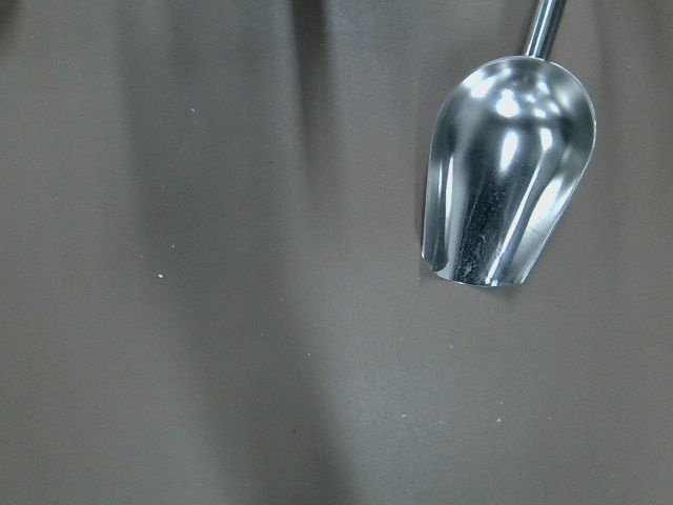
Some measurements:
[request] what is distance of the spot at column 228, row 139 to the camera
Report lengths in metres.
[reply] About 0.338 m
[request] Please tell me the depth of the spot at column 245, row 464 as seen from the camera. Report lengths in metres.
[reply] About 0.354 m
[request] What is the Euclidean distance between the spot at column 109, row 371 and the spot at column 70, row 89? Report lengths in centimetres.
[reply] About 20.1 cm
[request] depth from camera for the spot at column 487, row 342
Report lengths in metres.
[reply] About 0.343 m
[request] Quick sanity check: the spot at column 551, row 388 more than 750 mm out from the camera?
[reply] Nope
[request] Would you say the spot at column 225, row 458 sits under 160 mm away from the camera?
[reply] Nope
